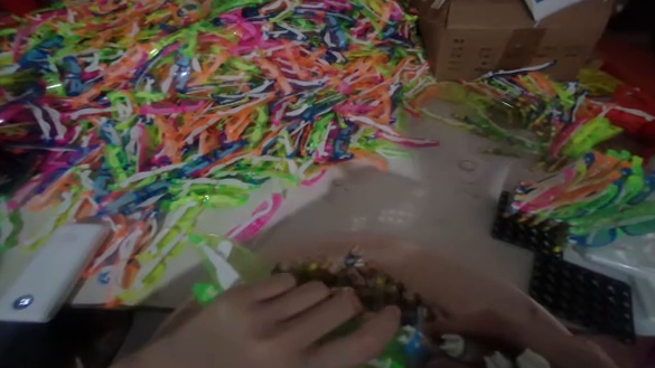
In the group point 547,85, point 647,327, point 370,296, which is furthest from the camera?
point 547,85

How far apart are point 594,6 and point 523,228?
1.970 feet

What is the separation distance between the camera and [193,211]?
0.577 m

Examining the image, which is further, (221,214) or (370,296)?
(221,214)

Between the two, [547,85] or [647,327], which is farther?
[547,85]

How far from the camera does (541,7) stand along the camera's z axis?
60.5cm

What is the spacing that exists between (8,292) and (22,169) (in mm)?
289

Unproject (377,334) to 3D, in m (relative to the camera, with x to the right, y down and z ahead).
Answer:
(0.024, 0.094, 0.201)

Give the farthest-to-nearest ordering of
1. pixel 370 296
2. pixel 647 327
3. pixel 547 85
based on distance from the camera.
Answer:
pixel 547 85
pixel 647 327
pixel 370 296

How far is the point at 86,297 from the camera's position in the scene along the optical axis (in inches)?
19.74

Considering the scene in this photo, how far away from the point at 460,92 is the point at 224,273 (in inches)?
31.13

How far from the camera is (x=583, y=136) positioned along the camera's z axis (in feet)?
2.199

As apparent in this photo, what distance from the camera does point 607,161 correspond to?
44.8 centimetres

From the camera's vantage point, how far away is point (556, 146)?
26.95 inches

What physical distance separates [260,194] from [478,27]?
646 mm

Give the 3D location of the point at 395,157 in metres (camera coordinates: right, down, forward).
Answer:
(0.126, -0.068, 0.655)

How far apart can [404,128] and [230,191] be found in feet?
1.326

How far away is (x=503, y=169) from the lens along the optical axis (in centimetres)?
66.6

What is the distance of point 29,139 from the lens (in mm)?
635

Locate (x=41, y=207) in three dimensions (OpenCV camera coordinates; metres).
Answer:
(-0.456, 0.045, 0.587)

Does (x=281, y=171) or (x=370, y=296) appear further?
(x=281, y=171)

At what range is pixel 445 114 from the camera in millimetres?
772

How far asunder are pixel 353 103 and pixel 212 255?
60.2 centimetres
